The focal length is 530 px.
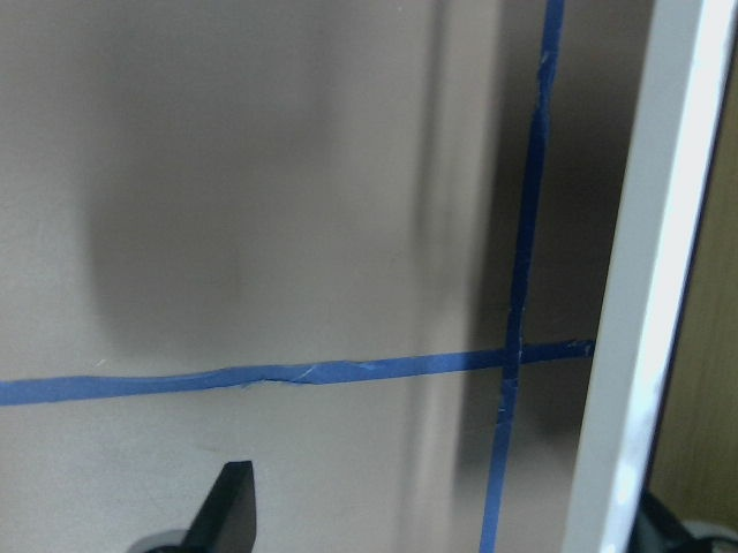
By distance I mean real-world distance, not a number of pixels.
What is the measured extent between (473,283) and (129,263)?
0.15 m

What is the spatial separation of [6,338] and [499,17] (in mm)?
241

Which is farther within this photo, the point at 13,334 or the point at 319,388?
the point at 319,388

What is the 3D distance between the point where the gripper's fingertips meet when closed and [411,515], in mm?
142

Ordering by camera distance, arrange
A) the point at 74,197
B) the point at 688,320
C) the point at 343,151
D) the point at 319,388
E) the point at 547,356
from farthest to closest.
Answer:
the point at 547,356, the point at 319,388, the point at 343,151, the point at 74,197, the point at 688,320

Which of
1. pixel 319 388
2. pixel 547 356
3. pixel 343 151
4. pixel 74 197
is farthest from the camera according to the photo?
pixel 547 356

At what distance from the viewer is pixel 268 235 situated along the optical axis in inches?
8.82

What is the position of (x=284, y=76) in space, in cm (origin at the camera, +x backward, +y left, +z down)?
(-21.2, 3.5, -8.0)

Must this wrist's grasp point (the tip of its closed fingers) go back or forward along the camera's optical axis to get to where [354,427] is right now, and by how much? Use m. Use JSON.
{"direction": "forward", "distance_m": 0.100}

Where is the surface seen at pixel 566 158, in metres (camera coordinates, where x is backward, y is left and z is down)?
(-0.267, -0.097, -0.060)

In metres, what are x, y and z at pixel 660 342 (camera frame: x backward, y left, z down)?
(-0.137, -0.074, 0.016)

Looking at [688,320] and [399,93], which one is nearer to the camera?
[688,320]

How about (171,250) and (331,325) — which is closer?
(171,250)

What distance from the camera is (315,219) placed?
0.23m

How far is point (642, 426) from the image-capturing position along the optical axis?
0.14 m

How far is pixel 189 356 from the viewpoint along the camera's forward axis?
22.4 centimetres

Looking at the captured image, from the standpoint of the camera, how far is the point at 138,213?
0.672 ft

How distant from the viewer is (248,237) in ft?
0.73

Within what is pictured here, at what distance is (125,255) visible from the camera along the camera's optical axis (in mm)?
207

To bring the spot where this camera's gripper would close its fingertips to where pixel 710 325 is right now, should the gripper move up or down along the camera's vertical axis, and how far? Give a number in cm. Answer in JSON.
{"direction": "up", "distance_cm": 4.5}

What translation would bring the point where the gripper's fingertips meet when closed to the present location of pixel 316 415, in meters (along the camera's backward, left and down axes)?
(-0.091, 0.039, 0.007)

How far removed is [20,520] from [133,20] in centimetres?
20.0

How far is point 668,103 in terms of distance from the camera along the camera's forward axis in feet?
0.43

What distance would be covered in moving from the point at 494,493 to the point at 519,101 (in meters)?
0.21

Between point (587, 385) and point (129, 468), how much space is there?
24.1 centimetres

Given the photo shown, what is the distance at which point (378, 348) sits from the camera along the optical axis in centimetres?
25.4

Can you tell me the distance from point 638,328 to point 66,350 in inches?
7.87
